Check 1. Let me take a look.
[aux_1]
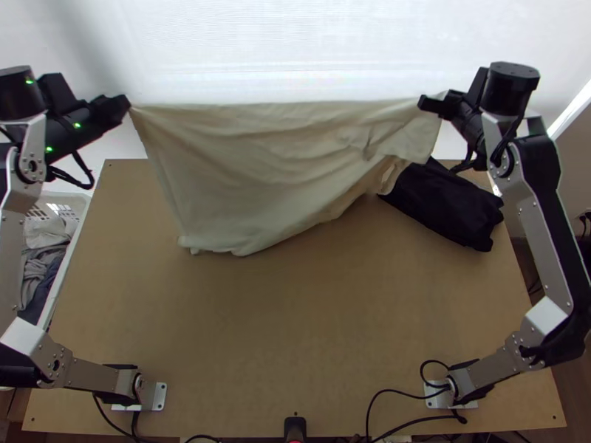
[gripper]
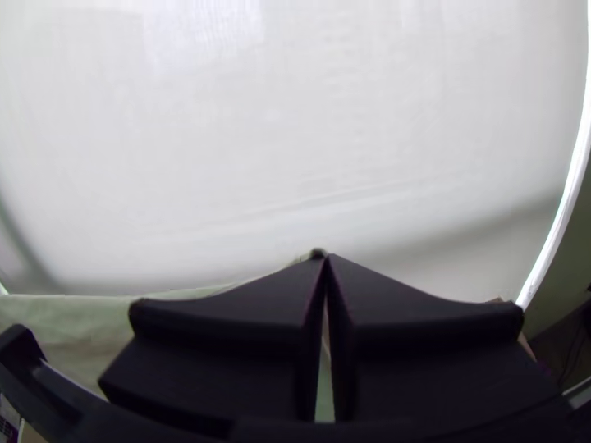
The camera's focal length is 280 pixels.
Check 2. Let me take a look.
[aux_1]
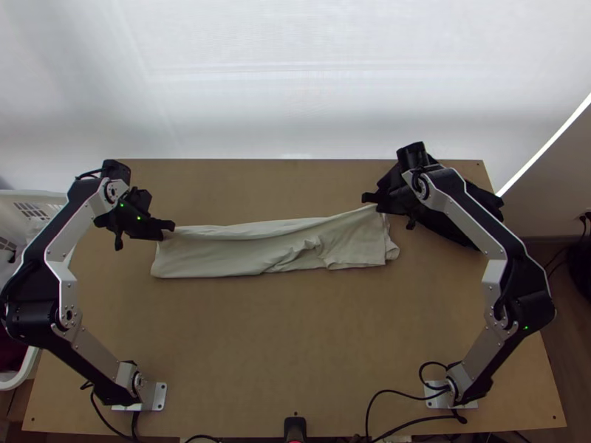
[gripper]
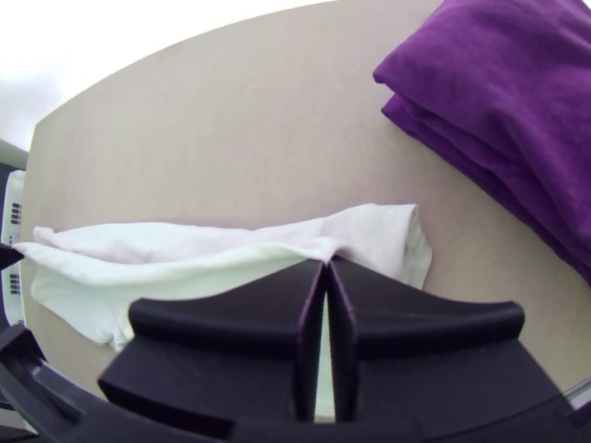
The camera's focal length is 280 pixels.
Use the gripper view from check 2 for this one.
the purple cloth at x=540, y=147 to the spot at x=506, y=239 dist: 86 millimetres.
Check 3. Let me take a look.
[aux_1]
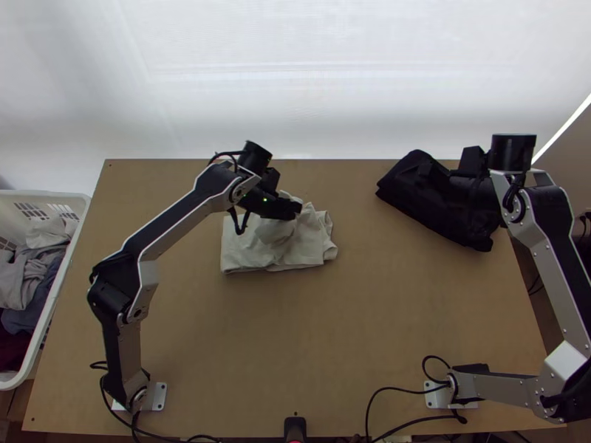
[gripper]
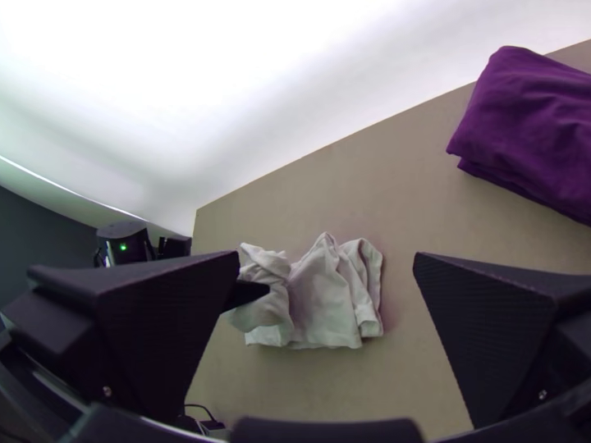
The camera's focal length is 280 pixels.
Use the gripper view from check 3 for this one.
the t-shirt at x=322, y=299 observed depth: 415 millimetres.
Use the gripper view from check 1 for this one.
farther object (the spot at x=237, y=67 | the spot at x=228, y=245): The spot at x=228, y=245.
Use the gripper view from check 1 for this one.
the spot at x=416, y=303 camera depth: 51 millimetres.
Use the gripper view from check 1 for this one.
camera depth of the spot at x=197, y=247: 454 millimetres.
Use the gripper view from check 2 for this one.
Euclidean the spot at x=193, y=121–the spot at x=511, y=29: 275 millimetres.
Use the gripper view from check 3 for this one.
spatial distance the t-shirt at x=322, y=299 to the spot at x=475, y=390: 360 millimetres.
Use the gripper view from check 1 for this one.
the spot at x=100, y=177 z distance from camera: 372 millimetres.
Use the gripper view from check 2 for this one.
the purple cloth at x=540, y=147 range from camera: 96 millimetres.
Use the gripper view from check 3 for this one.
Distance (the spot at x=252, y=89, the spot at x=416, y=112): 307 millimetres.
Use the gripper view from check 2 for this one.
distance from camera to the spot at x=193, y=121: 257 millimetres.
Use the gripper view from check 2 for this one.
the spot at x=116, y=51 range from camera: 352 millimetres.
